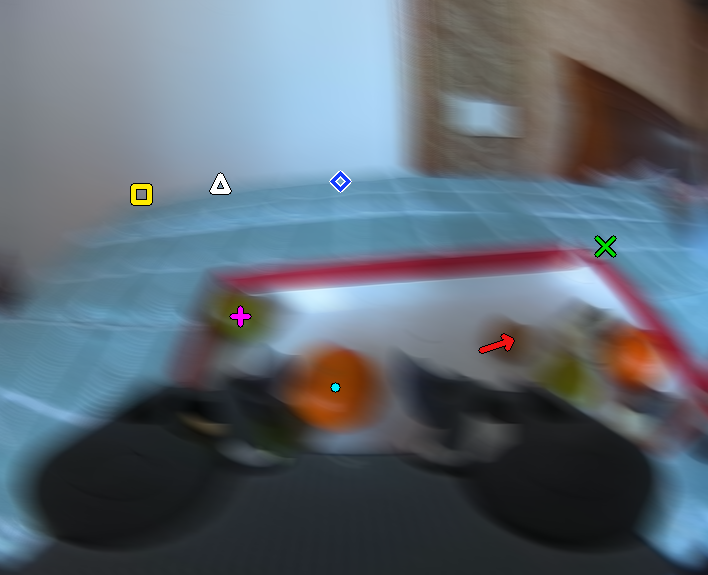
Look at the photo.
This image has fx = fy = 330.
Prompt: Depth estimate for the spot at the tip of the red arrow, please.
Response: Roughly 18.0 centimetres.

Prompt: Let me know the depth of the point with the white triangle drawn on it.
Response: Somewhere near 72.6 centimetres.

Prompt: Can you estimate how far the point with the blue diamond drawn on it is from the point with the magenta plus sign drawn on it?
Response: They're about 38.1 centimetres apart.

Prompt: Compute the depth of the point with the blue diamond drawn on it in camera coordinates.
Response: Roughly 53.1 centimetres from the viewpoint.

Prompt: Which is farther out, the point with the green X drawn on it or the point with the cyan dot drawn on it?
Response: The point with the green X drawn on it is deeper.

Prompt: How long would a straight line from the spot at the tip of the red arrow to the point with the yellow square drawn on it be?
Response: Somewhere around 82.0 centimetres.

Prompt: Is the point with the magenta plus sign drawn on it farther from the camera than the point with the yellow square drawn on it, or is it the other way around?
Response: The point with the yellow square drawn on it is further.

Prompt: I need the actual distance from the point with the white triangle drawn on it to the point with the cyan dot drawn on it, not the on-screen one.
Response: It's about 70.9 centimetres.

